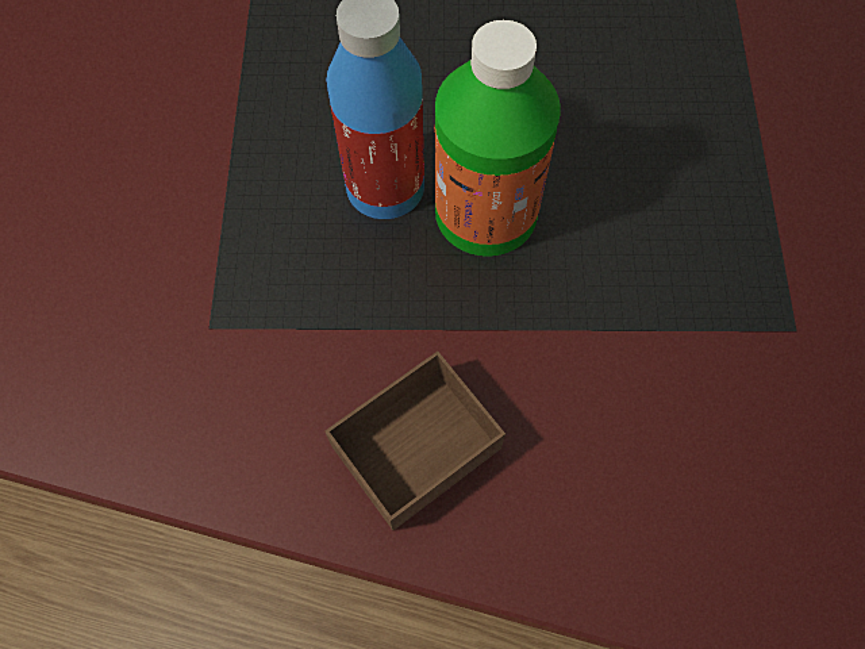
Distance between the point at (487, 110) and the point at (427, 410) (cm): 17
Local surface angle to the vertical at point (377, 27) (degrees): 89
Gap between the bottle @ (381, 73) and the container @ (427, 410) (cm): 11
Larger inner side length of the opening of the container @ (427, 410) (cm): 7
